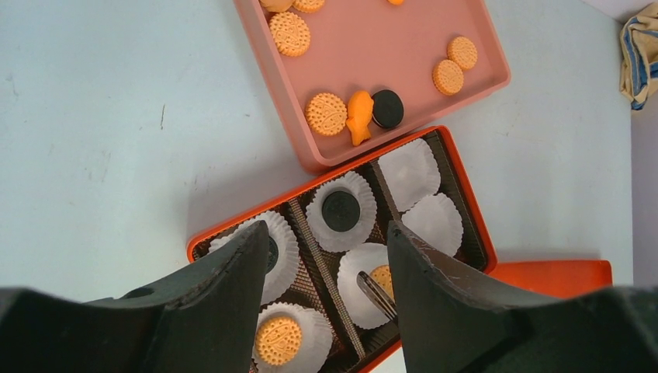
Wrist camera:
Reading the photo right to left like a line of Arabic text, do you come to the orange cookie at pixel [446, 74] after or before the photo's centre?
Before
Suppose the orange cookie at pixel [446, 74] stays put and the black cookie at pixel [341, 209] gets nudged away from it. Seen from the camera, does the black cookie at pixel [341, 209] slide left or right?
Left
